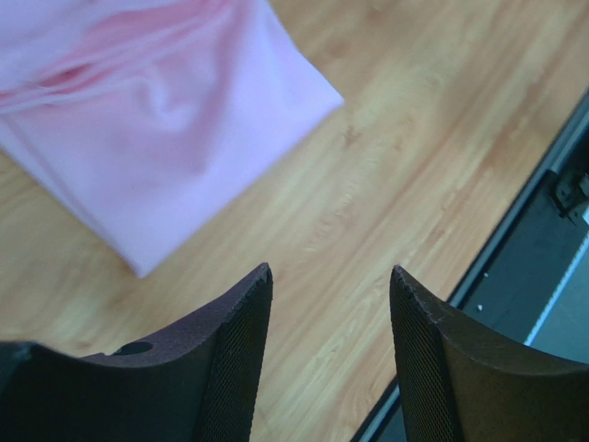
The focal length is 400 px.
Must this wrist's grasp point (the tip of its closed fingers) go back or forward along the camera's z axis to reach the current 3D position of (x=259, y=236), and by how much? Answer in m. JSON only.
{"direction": "forward", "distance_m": 0.182}

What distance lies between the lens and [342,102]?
12.69 inches

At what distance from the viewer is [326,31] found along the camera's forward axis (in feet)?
1.091

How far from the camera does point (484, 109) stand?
1.340 feet

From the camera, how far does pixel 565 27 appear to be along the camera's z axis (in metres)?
0.444

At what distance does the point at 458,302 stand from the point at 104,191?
1.177ft

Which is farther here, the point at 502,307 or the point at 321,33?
the point at 502,307

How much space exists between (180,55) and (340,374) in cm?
30.2

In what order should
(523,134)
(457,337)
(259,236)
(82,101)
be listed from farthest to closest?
(523,134)
(259,236)
(82,101)
(457,337)

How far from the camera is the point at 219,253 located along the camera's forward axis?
31.9 cm

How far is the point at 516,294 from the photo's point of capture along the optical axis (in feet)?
1.488

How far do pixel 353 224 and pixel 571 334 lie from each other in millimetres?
382

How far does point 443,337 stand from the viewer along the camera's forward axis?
0.265ft

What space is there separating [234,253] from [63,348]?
133 mm

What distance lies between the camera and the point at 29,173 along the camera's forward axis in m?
0.267

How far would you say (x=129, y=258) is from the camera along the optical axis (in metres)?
0.285

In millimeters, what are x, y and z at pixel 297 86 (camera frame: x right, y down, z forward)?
(3, -101, 301)

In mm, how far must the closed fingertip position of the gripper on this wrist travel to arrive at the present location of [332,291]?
219

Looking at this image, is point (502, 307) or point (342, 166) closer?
point (342, 166)

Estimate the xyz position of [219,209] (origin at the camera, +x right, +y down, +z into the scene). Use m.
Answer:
(-0.055, -0.009, 0.301)

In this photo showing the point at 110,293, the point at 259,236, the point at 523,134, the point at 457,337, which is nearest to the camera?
the point at 457,337

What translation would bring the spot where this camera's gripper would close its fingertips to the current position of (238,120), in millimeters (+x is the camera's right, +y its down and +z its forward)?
(-52, -90, 135)

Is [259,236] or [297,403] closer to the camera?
[259,236]

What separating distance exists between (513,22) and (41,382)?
510 millimetres

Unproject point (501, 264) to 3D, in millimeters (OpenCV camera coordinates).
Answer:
(241, 50, 442)

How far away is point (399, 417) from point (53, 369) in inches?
17.11

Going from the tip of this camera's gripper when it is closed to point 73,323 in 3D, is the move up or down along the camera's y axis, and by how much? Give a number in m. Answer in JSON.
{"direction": "down", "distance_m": 0.050}
